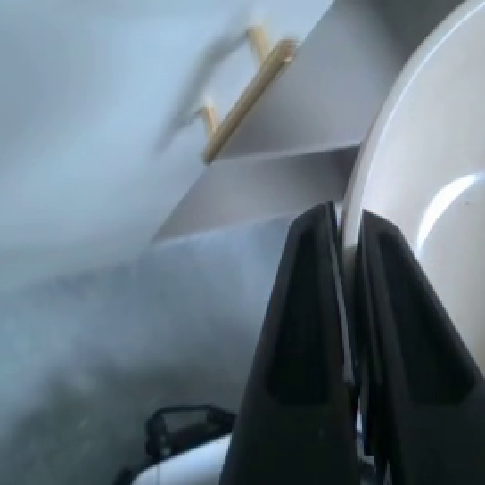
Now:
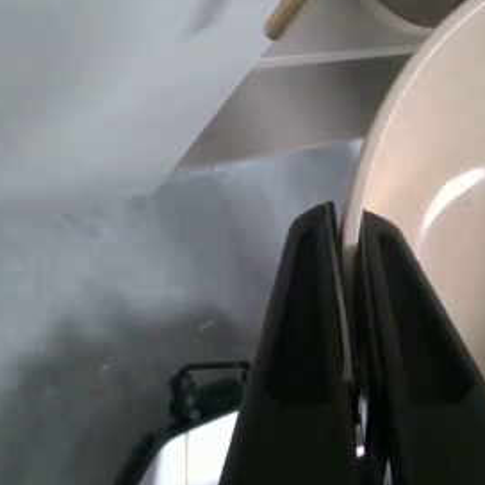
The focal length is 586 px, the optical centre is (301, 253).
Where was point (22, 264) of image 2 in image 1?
[19, 326]
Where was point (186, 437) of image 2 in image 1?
[158, 470]
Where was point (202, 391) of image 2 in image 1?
[173, 433]
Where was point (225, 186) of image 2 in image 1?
[199, 252]
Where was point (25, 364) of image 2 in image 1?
[20, 414]
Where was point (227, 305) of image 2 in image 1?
[201, 360]
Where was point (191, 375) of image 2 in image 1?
[164, 418]
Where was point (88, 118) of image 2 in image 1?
[79, 211]
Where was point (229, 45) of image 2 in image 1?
[183, 160]
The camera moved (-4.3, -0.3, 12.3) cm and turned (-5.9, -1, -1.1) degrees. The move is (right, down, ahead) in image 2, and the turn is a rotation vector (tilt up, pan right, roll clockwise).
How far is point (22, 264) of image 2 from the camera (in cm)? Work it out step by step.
Match in image 1: (19, 326)
Lens distortion: small
Without the rotation = (19, 326) rotated by (5.9, 1, 1.1) degrees = (33, 260)
Shift in x = 33 − 22 = 11 px
Pixels from centre = 33 − 301 = -268 px
Depth = (focal length × move right − pixels from centre × move ahead) / shift = (586 × (-4.3) − (-268) × 12.3) / 11 = (-2519.8 − (-3296.4)) / 11 = 776.6 / 11 = 70.6 cm
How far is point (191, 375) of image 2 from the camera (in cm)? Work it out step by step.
Match in image 1: (164, 418)
Lens distortion: small
Without the rotation = (164, 418) rotated by (5.9, 1, 1.1) degrees = (175, 352)
Shift in y = 352 − 375 = -23 px
Pixels from centre = 352 − 253 = 99 px
Depth = (focal length × move down − pixels from centre × move ahead) / shift = (586 × (-0.3) − 99 × 12.3) / (-23) = (-175.8 − 1217.7) / (-23) = -1393.5 / (-23) = 60.6 cm
